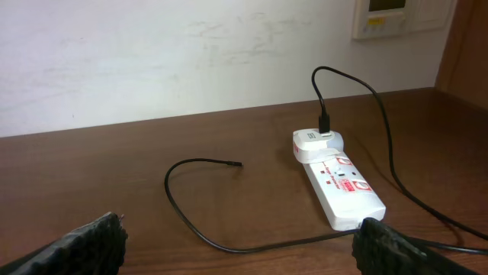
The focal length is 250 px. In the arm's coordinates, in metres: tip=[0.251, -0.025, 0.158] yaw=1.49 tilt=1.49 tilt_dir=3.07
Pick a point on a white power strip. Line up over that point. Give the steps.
White power strip: pixel (345, 189)
Where the gripper would land: below the image
Gap right in the image ≈ 0.114 m
Gap up in the image ≈ 0.174 m
Image right, in the arm's axes = (cos(yaw), sin(yaw)) = (cos(1.49), sin(1.49)) = (0.081, 0.997)
Image up, in the arm's axes = (-sin(yaw), cos(yaw)) = (-0.997, 0.081)
Move = gap right × image right + gap up × image up = 0.114 × (0.081, 0.997) + 0.174 × (-0.997, 0.081) = (-0.164, 0.128) m
New position = tip + move = (0.251, -0.025) + (-0.164, 0.128) = (0.087, 0.103) m
Length of the move = √((-0.164)² + 0.128²) = 0.208 m
Lined up before the move (within 0.02 m)? 0.208 ≥ 0.02, so no
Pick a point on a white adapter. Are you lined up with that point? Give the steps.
White adapter: pixel (316, 143)
Where the gripper would land: below the image
Gap right in the image ≈ 0.095 m
Gap up in the image ≈ 0.242 m
Image right, in the arm's axes = (cos(yaw), sin(yaw)) = (cos(1.49), sin(1.49)) = (0.081, 0.997)
Image up, in the arm's axes = (-sin(yaw), cos(yaw)) = (-0.997, 0.081)
Move = gap right × image right + gap up × image up = 0.095 × (0.081, 0.997) + 0.242 × (-0.997, 0.081) = (-0.234, 0.114) m
New position = tip + move = (0.251, -0.025) + (-0.234, 0.114) = (0.017, 0.089) m
Length of the move = √((-0.234)² + 0.114²) = 0.260 m
Lined up (within 0.02 m)? 0.260 ≥ 0.02, so no
